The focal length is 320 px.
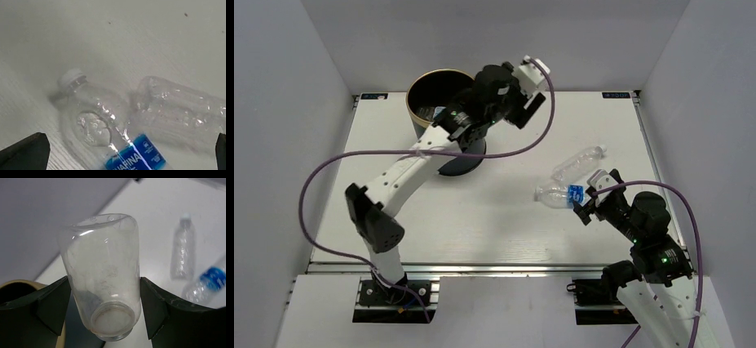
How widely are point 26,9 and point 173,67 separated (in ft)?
0.71

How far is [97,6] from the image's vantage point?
0.47 meters

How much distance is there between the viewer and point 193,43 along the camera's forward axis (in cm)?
49.8

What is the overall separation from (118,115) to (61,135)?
0.08 m

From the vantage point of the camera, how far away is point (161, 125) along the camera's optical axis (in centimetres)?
41.2

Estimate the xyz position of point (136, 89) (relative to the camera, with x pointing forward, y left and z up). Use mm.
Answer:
(425, -33, -6)

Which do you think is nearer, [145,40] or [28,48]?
[28,48]

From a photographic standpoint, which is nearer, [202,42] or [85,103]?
[85,103]

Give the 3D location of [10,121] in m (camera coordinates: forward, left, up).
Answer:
(0.356, 0.112, -0.041)

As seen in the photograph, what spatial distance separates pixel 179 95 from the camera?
1.438 ft

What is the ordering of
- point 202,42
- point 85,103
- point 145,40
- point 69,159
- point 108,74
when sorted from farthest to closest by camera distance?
point 202,42 > point 145,40 > point 108,74 > point 85,103 > point 69,159

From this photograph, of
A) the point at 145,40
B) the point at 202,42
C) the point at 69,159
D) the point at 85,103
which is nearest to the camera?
the point at 69,159

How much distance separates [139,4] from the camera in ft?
1.63

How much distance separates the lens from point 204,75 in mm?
477

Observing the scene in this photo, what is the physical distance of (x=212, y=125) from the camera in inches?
17.24

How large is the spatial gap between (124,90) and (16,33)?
15.2 cm

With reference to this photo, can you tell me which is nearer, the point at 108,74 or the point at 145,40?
the point at 108,74

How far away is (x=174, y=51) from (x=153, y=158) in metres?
0.21

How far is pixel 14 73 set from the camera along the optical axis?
38.2 centimetres

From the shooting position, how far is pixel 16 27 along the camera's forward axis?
0.41 m

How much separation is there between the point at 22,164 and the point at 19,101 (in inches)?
10.17

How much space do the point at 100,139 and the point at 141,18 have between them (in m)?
0.21

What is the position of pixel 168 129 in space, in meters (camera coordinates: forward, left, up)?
(0.413, -0.075, -0.060)
